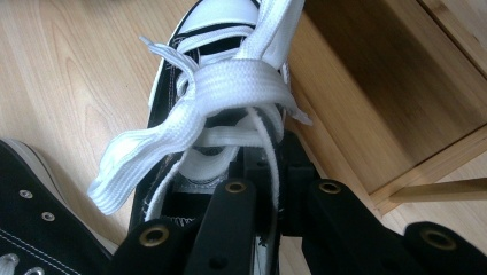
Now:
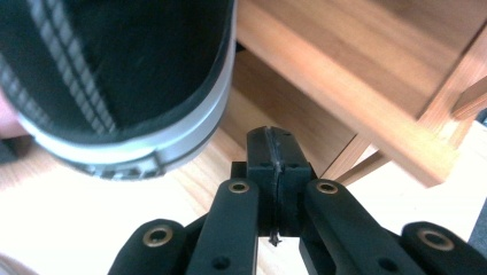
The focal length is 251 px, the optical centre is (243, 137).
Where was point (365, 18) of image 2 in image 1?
out of view
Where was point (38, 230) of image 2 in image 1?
[81, 140]
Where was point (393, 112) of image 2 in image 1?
out of view
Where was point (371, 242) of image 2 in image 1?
on the gripper
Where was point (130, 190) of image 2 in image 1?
hidden
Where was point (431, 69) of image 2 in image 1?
out of view
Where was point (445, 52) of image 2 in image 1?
out of view
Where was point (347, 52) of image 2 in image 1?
out of view
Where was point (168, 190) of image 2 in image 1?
hidden
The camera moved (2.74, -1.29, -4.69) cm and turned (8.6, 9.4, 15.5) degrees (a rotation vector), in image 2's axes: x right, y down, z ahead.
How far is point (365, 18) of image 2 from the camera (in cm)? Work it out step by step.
Same point in image 1: out of view, so can't triangulate
Estimated depth ≈ 15.1 cm
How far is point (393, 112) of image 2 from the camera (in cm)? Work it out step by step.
Same point in image 1: out of view, so can't triangulate
Estimated depth ≈ 11.5 cm
